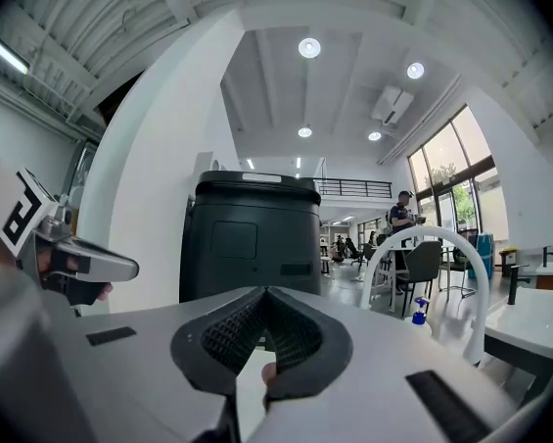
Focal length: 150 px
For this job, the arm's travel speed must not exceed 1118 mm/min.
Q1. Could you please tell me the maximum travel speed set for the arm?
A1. The maximum travel speed is 1118 mm/min.

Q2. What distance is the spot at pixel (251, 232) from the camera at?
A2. 0.50 metres

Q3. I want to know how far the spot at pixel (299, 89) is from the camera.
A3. 3.70 metres

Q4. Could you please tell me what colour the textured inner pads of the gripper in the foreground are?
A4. Black

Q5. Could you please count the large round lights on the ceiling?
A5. Four lights

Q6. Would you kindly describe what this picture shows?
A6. A wide-angle view over a gripper shows a large dark box-shaped object, a white arched tube and a bright, high-ceilinged room with chairs, tall windows and people in the background.

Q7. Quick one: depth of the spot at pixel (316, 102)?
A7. 4.06 metres

